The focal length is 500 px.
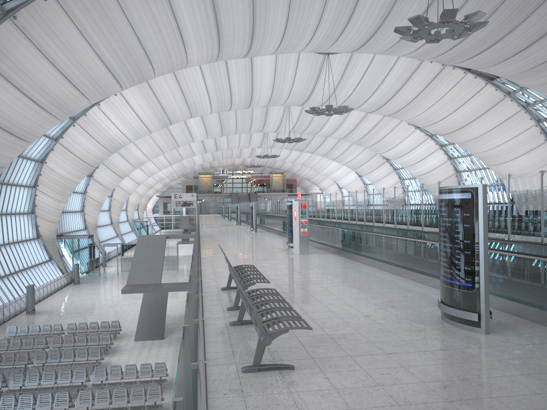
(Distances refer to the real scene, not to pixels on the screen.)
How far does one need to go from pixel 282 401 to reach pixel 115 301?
111 ft

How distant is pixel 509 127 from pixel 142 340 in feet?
130

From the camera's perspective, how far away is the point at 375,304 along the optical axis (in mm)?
8207

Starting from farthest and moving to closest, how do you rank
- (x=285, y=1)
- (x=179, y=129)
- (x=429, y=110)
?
(x=179, y=129) > (x=429, y=110) > (x=285, y=1)

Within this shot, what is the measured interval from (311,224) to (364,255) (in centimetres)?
647

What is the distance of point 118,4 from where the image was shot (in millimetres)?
23392

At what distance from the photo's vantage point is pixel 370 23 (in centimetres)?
2893

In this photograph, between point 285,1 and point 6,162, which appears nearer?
point 285,1

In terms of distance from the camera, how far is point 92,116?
41.0m

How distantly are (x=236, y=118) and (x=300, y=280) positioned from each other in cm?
5280

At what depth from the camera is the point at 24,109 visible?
25950 millimetres

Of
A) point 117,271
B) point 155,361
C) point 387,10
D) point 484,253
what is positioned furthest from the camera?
point 117,271

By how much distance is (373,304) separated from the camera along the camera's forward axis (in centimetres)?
825

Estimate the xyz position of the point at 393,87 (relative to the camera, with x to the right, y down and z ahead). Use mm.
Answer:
(11095, -10782, 45934)

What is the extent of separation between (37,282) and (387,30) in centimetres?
3158

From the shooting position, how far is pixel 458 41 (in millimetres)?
30919

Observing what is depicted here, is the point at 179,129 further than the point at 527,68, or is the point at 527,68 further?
the point at 179,129

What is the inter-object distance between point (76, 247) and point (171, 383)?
3442cm

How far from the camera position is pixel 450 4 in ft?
90.2

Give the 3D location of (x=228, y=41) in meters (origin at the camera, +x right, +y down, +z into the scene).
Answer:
(-2.57, -9.41, 28.67)

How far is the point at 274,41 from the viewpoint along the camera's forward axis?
30.0 m

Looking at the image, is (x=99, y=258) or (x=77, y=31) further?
(x=99, y=258)

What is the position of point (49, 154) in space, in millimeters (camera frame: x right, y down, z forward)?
(-18593, -4220, 41347)
